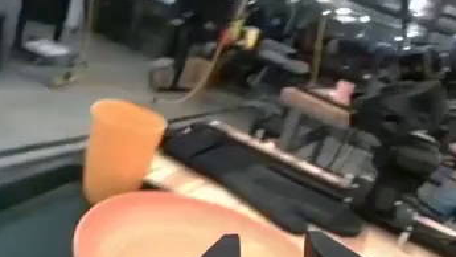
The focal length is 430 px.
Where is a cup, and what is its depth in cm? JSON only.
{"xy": [128, 127], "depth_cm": 48.8}
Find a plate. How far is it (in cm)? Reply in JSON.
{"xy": [146, 232], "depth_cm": 43.1}
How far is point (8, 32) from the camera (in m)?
3.16
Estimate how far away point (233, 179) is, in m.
0.67
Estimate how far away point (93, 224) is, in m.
0.37
